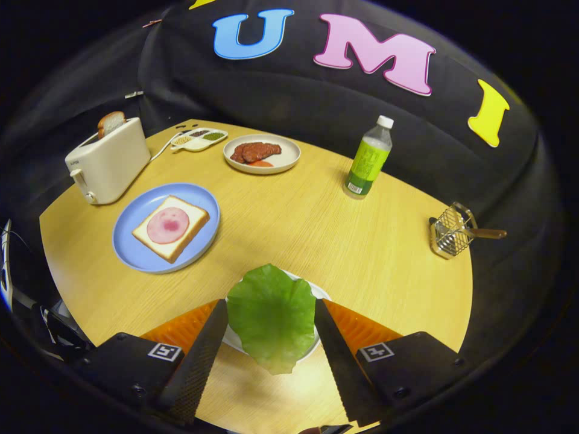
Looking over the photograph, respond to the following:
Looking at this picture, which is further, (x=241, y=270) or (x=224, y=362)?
(x=241, y=270)

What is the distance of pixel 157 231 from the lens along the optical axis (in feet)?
0.877

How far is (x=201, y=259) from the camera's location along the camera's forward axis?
274 millimetres

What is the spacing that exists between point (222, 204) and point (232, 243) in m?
0.103

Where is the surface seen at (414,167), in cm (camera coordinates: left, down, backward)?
(-42.8, -19.7, -55.7)

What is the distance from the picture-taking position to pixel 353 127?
55.2 centimetres

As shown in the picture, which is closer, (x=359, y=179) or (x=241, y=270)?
(x=241, y=270)

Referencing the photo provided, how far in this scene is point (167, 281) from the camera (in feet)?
0.774

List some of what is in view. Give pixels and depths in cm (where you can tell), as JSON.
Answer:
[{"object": "green drink bottle", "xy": [368, 159], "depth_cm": 35.2}, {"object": "white toaster", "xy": [110, 161]}, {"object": "small divided dish", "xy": [199, 139], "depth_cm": 54.1}, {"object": "pale plate", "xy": [284, 164]}, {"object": "blue plate", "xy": [132, 253], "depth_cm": 24.2}, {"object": "green lettuce leaf", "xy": [272, 317]}]

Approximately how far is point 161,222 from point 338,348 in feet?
1.046

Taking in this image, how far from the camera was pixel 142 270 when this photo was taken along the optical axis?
0.213m

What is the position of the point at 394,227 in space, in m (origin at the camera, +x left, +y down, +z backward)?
(-0.221, 0.023, -0.373)

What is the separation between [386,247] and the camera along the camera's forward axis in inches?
13.11

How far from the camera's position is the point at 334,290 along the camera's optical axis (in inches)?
10.43

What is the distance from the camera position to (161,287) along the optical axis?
0.226m

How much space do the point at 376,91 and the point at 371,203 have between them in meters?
0.405

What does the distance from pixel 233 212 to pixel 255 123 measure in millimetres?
523

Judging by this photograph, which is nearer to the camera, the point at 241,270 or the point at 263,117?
the point at 241,270
